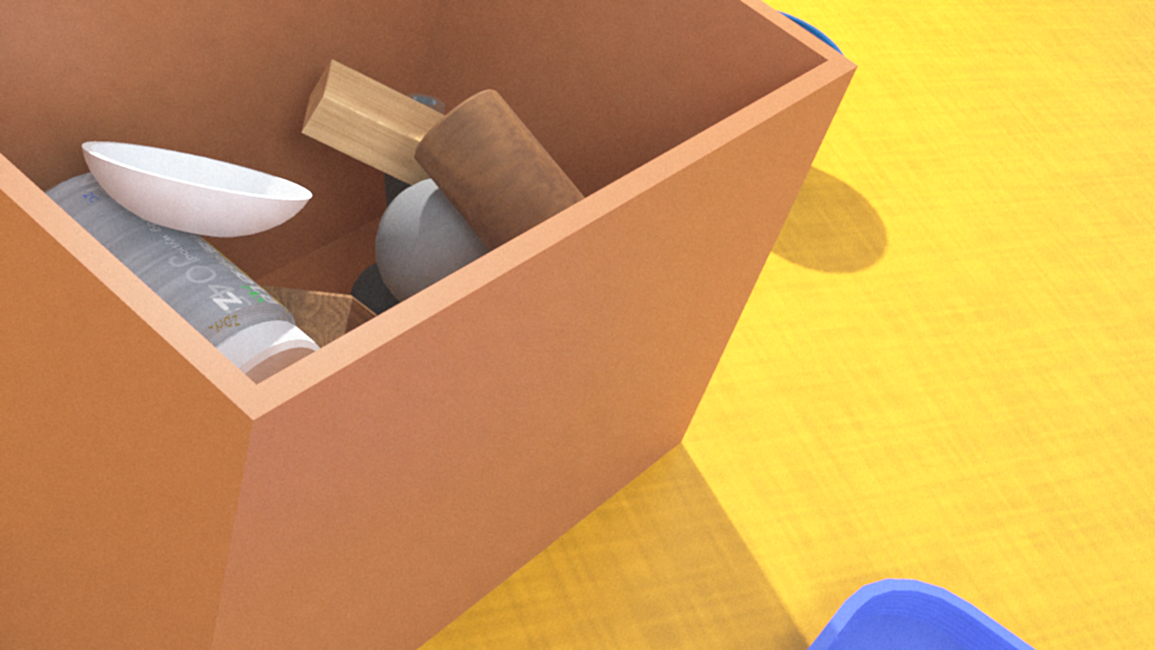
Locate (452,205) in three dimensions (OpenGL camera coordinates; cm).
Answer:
(-4.8, 4.6, -60.3)

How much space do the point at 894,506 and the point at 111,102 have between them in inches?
15.81

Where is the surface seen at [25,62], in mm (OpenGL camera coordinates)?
(-188, 89, -534)

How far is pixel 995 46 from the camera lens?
109.5 cm

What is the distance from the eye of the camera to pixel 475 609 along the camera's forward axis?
2.107ft

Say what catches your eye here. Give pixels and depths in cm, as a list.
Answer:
- block (369, 122): 62.2 cm

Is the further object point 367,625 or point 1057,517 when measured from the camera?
point 1057,517

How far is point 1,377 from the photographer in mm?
478

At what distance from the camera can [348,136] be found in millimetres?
627

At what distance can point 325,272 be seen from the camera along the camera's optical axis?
2.475 ft

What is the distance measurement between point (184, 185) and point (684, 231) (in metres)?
0.173

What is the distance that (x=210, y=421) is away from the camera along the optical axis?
40.8 centimetres

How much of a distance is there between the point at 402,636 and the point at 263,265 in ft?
0.710

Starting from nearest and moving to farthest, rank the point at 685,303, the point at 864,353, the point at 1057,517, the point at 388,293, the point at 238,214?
1. the point at 238,214
2. the point at 685,303
3. the point at 388,293
4. the point at 1057,517
5. the point at 864,353

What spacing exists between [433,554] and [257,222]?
0.135 meters

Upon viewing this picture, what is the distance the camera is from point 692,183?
53.4 cm

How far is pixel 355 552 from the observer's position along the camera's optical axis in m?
0.505

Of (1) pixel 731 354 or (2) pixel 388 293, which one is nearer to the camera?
(2) pixel 388 293
